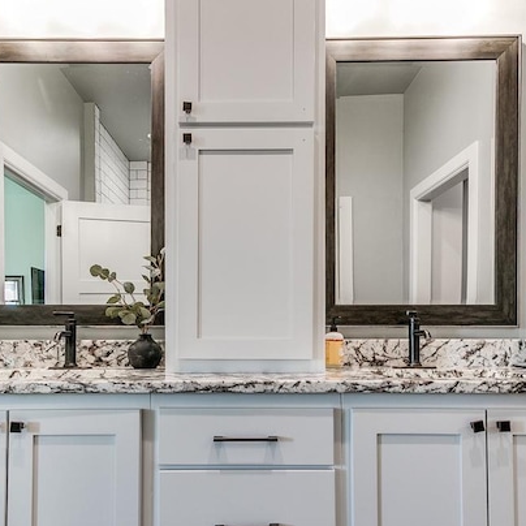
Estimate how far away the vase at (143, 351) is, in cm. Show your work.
Endpoints: (145, 333), (145, 369)
Actual size ≈ 11.8 cm
Size in the image = 369 - 333 = 36 px
Focal length ≈ 620 px
Depth = focal length × actual size / size in the image = 620 × 11.8 / 36 = 203.2 cm
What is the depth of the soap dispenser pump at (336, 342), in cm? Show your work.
Endpoints: (334, 316), (334, 367)
Actual size ≈ 16.9 cm
Size in the image = 367 - 316 = 51 px
Depth = focal length × actual size / size in the image = 620 × 16.9 / 51 = 205.5 cm
